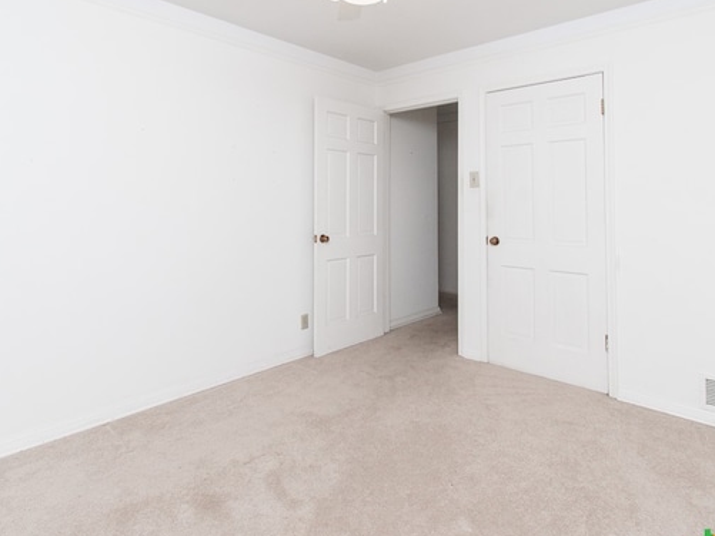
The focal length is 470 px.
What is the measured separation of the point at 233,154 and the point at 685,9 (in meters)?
2.79

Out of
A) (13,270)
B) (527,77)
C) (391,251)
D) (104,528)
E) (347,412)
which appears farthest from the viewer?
(391,251)

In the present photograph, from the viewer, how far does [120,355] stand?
273cm

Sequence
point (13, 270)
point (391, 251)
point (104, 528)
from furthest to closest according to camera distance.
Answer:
point (391, 251) → point (13, 270) → point (104, 528)

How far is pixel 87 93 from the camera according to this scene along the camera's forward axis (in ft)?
8.29

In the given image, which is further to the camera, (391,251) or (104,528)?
(391,251)

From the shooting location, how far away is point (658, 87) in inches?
106

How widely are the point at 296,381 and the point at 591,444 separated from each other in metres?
1.83

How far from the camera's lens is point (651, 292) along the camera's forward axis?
2771 mm

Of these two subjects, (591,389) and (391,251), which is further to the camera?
(391,251)

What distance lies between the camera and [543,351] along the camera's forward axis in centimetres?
330

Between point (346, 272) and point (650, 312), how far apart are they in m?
2.19

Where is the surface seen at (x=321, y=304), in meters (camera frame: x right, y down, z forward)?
(-0.28, 0.29, 3.77)

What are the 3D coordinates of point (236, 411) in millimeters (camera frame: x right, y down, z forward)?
(-709, 840, 2792)

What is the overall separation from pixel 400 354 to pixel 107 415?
2.08m

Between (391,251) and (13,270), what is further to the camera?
(391,251)

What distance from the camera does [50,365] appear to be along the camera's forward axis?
247 centimetres

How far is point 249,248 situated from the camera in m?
3.34

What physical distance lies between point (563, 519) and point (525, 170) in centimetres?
227

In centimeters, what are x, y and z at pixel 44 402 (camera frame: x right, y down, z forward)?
(-160, 69, 246)

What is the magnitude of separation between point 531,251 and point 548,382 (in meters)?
0.90

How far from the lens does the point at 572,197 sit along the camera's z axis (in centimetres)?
309

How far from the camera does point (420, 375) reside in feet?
10.9
